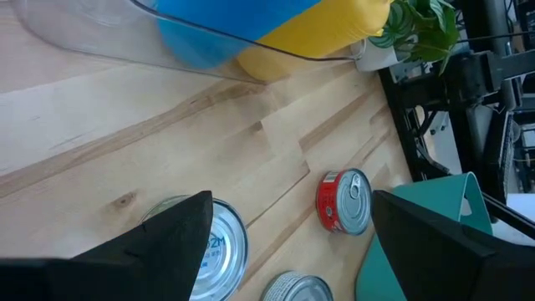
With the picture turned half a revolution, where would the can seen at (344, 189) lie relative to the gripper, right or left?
left
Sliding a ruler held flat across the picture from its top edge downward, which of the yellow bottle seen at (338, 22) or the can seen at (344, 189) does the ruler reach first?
the yellow bottle
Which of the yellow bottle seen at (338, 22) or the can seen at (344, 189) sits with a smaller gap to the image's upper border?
the yellow bottle
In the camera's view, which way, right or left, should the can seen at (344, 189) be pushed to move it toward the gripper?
left
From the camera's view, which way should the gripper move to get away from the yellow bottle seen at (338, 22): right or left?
left
